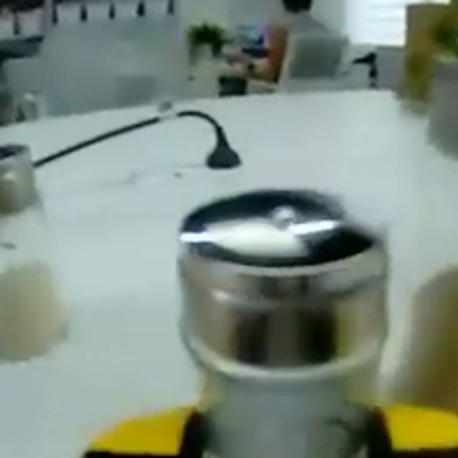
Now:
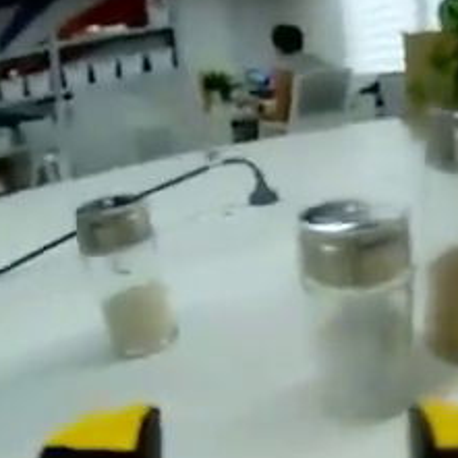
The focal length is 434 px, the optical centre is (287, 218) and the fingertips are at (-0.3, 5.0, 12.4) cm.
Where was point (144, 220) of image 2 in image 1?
[26, 182]
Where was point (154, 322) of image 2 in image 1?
[36, 315]
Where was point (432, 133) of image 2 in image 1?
[443, 100]
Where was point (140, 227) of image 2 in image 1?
[20, 190]
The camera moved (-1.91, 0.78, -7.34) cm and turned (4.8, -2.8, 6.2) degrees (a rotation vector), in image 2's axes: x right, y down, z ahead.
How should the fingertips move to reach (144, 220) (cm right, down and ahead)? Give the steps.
In image 1: (26, 182)
Lens distortion: too large to triangulate
Depth by eye: about 23.0 cm
Right of the camera: about -7.9 cm
Down from the camera: about 0.1 cm
From the fingertips = (right, down, depth) - fingertips = (-7.9, 0.1, 23.0) - (-0.3, 5.0, 12.4) = (-7.6, -4.9, 10.6) cm
If I closed now, would that point be between the fingertips? no
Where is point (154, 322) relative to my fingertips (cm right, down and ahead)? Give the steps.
In image 1: (36, 315)
Lens distortion: too large to triangulate
Depth by eye: about 23.7 cm
Right of the camera: about -7.7 cm
Down from the camera: about 6.0 cm
From the fingertips = (right, down, depth) - fingertips = (-7.7, 6.0, 23.7) - (-0.3, 5.0, 12.4) = (-7.4, 1.0, 11.3) cm
If I closed now, would that point be between the fingertips? no
